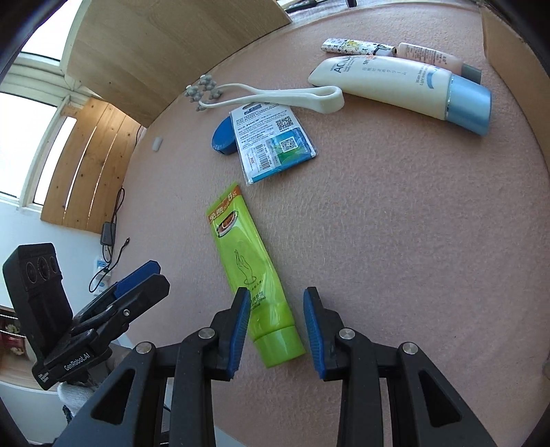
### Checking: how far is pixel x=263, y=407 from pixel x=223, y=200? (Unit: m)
about 0.186 m

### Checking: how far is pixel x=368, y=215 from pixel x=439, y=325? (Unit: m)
about 0.078 m

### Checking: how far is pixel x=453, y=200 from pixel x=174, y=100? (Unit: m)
about 0.604 m

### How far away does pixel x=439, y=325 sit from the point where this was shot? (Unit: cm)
about 8.2 cm

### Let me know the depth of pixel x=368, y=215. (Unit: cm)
about 11.9 cm

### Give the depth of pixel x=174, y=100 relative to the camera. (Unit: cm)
about 42.4 cm

